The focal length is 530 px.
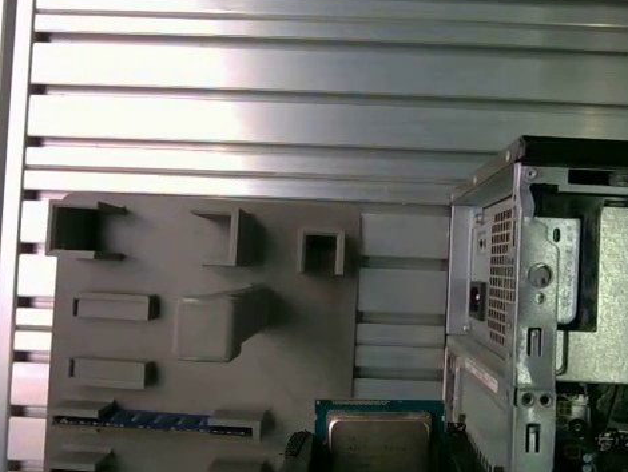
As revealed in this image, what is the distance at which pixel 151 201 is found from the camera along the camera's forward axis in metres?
0.395

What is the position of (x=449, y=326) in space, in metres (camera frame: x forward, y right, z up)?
(0.365, 0.095, -0.064)

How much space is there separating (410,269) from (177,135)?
7.84 inches

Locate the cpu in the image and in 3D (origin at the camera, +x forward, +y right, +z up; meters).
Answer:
(378, 465), at (0.146, 0.018, -0.065)

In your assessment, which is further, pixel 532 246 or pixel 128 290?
pixel 128 290

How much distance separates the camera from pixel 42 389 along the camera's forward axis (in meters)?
0.397

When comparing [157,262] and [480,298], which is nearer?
[480,298]

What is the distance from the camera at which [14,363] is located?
1.321ft

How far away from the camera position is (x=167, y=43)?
1.333 ft

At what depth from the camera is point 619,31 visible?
1.242 ft

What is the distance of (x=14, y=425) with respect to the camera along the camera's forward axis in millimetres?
398

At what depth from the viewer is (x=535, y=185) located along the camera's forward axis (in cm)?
21.2

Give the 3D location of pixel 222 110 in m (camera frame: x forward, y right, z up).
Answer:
(0.399, -0.068, 0.093)

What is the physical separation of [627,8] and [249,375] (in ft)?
1.274

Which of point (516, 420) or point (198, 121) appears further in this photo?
point (198, 121)

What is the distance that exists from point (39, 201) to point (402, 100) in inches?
11.12

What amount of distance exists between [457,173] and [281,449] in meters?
0.236

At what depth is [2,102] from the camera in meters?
0.413
